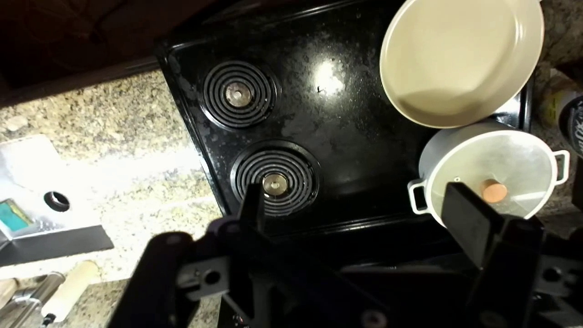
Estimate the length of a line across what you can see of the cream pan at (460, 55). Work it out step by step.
Real size ≈ 28.2 cm
Edge pixels: (379, 64), (536, 64)
Size in pixels = 536 − 379 = 157 px
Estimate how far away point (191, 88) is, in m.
0.724
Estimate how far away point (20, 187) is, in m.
1.058
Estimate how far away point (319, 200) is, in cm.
84.7
